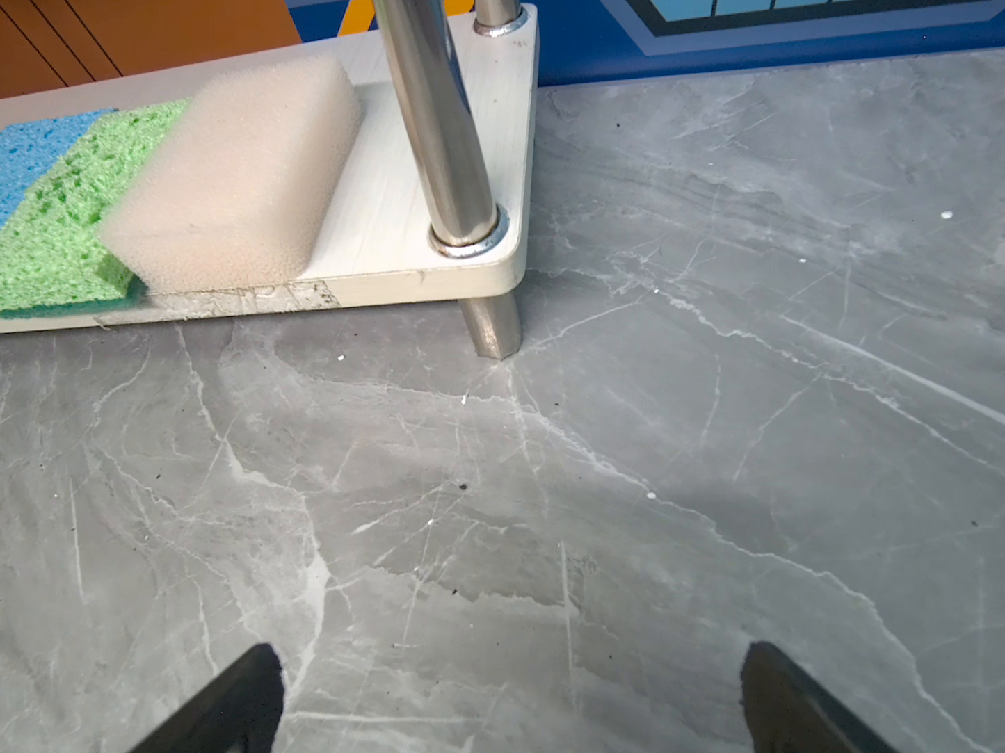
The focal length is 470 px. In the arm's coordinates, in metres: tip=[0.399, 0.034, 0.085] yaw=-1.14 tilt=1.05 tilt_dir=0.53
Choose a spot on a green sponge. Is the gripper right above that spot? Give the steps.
Green sponge: at (46, 263)
Going straight down, the gripper lands at: (542, 689)
Gap right in the image ≈ -0.179 m
Gap up in the image ≈ 0.133 m
Image right, in the arm's axes = (cos(yaw), sin(yaw)) = (cos(-1.14), sin(-1.14)) = (0.418, -0.909)
Image up, in the arm's axes = (-sin(yaw), cos(yaw)) = (0.909, 0.418)
Move = gap right * image right + gap up * image up = -0.179 * (0.418, -0.909) + 0.133 * (0.909, 0.418) = (0.046, 0.218) m
New position = tip + move = (0.399, 0.034) + (0.046, 0.218) = (0.445, 0.252) m
Length of the move = sqrt(0.046^2 + 0.218^2) = 0.223 m
Lined up (within 0.02 m)? 0.223 >= 0.02, so no
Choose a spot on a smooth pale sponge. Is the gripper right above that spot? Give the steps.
Smooth pale sponge: at (217, 216)
Going straight down, the gripper lands at: (542, 689)
Gap right in the image ≈ -0.100 m
Gap up in the image ≈ 0.133 m
Image right, in the arm's axes = (cos(yaw), sin(yaw)) = (cos(-1.14), sin(-1.14)) = (0.418, -0.909)
Image up, in the arm's axes = (-sin(yaw), cos(yaw)) = (0.909, 0.418)
Move = gap right * image right + gap up * image up = -0.100 * (0.418, -0.909) + 0.133 * (0.909, 0.418) = (0.079, 0.146) m
New position = tip + move = (0.399, 0.034) + (0.079, 0.146) = (0.478, 0.180) m
Length of the move = sqrt(0.079^2 + 0.146^2) = 0.166 m
Lined up (within 0.02 m)? 0.166 >= 0.02, so no
